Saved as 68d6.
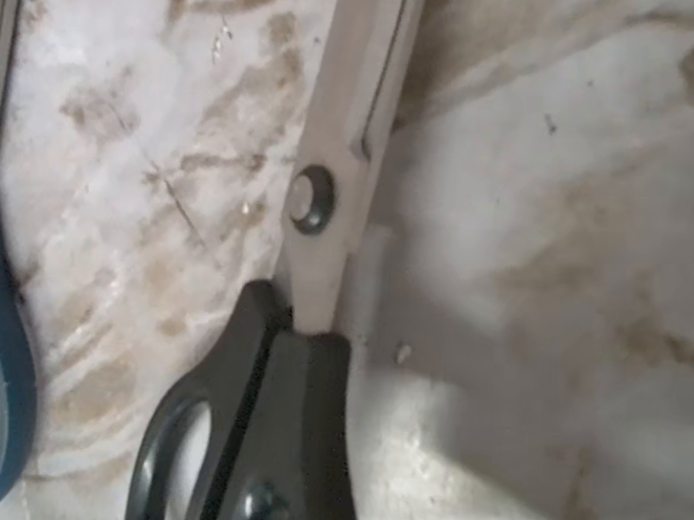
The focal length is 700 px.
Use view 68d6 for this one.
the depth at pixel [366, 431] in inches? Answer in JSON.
{"result_in": 4.9}
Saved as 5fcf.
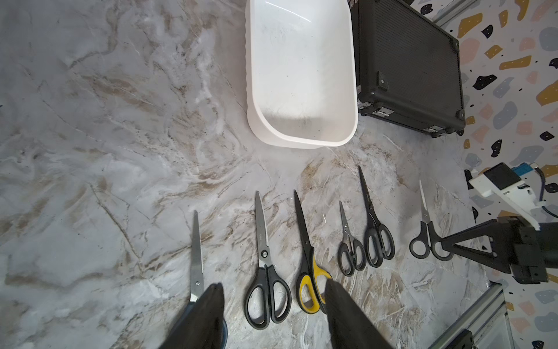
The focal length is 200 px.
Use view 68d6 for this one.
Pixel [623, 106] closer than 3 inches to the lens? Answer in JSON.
{"result": false}
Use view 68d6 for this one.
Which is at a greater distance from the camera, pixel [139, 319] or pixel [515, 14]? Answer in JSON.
{"result": "pixel [139, 319]"}
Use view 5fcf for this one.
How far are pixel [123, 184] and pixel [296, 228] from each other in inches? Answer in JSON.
{"result_in": 8.9}
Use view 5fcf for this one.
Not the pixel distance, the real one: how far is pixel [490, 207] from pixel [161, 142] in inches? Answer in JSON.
{"result_in": 29.7}
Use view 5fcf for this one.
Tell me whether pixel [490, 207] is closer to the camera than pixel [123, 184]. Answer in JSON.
{"result": false}
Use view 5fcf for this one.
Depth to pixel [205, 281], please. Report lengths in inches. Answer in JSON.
{"result_in": 9.5}
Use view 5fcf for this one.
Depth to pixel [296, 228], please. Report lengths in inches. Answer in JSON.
{"result_in": 11.8}
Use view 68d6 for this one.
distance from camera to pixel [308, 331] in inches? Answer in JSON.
{"result_in": 4.4}
